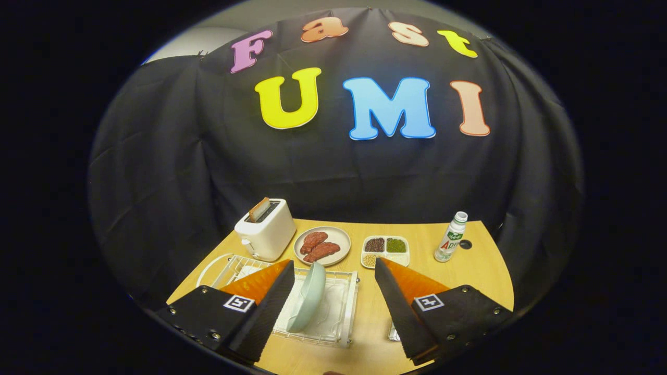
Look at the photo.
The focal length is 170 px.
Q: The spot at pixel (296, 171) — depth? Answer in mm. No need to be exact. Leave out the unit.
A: 757
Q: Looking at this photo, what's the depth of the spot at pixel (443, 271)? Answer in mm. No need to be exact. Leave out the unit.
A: 397
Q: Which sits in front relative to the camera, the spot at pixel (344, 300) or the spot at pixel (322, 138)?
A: spot at pixel (344, 300)
